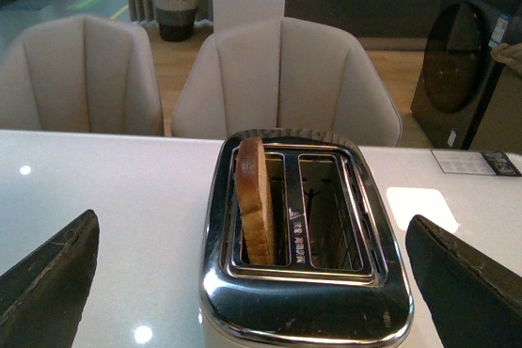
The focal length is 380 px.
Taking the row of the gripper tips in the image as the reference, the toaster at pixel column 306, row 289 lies below it.
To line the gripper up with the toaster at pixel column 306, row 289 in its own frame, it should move 5.0 cm right and 14.7 cm down.
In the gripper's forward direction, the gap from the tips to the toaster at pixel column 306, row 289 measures 9.5 cm.
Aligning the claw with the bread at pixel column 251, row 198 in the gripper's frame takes 1.5 cm right and 11.6 cm down.
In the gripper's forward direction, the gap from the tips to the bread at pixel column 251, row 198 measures 15.5 cm.
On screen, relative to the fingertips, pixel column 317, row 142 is higher.
